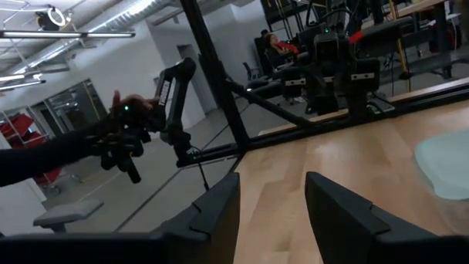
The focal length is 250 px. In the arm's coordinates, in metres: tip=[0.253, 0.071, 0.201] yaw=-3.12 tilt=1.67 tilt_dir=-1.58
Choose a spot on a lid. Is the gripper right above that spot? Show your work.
Lid: pixel (455, 154)
Spot straight below the gripper: below the picture
Offset right in the picture ~ 0.216 m
Offset up in the picture ~ 0.194 m
Picture right, in the arm's axes = (cos(yaw), sin(yaw)) = (cos(-3.12), sin(-3.12)) = (-1.000, -0.022)
Picture up, in the arm's axes = (-sin(yaw), cos(yaw)) = (0.022, -1.000)
Move = offset right * picture right + offset up * picture up = 0.216 * (-1.000, -0.022) + 0.194 * (0.022, -1.000) = (-0.212, -0.199) m
Goal = tip + move = (0.253, 0.071) + (-0.212, -0.199) = (0.041, -0.128) m
Distance to move = sqrt((-0.212)**2 + (-0.199)**2) = 0.291 m
Lined up (within 0.02 m)? 0.291 >= 0.02, so no
